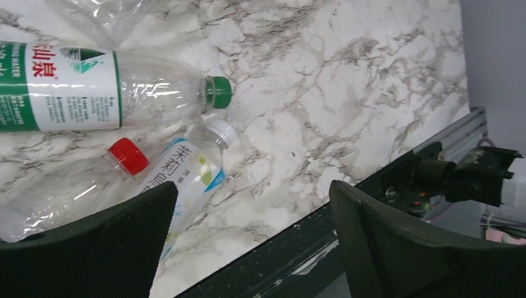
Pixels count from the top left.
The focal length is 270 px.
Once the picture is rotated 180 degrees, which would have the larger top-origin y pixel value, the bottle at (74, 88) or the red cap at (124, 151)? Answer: The bottle.
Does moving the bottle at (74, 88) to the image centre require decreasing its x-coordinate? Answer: No.
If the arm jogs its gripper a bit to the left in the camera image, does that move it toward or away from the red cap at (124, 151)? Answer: Toward.
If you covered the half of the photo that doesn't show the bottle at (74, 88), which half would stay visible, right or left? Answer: Left.
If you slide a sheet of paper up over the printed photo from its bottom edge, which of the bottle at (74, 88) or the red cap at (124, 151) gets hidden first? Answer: The red cap.
